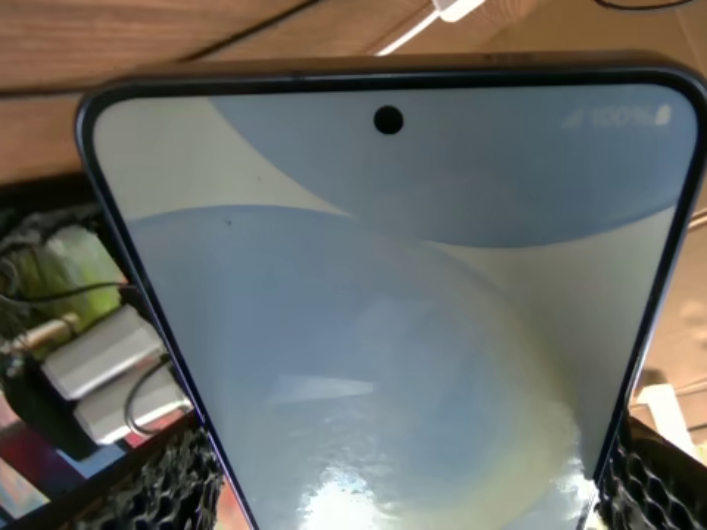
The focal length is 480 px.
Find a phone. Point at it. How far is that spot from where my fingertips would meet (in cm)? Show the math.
Where the fingertips would meet: pixel (416, 435), depth ≈ 9.5 cm
Phone: pixel (401, 220), depth ≈ 6.6 cm
Ahead = object depth - fingertip depth = 6.6 - 9.5 = -2.9 cm
Right of the fingertips ≈ -0.2 cm
Down from the fingertips ≈ -4.0 cm
Straight-line distance = sqrt(ahead^2 + right^2 + down^2) = sqrt((-2.9)^2 + (-0.2)^2 + (-4.0)^2) = 4.9 cm
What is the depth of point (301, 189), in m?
0.06
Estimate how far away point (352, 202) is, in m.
0.07
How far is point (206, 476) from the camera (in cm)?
8.4
